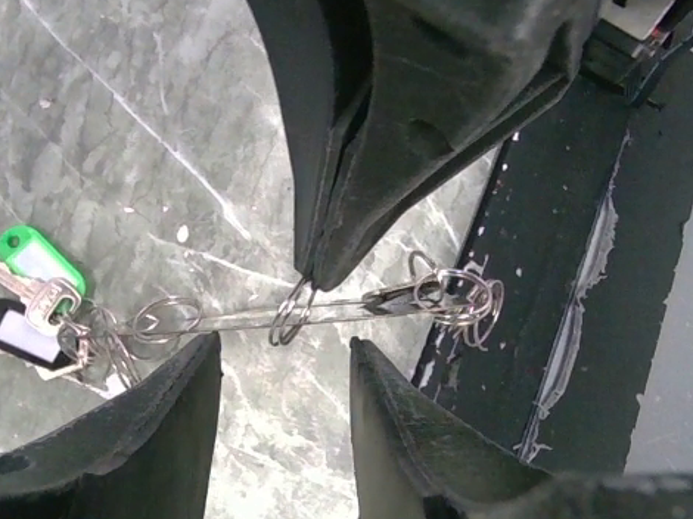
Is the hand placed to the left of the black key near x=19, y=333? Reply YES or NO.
NO.
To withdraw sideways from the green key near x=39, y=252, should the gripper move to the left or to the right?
Right.
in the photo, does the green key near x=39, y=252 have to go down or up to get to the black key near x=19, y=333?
Down.
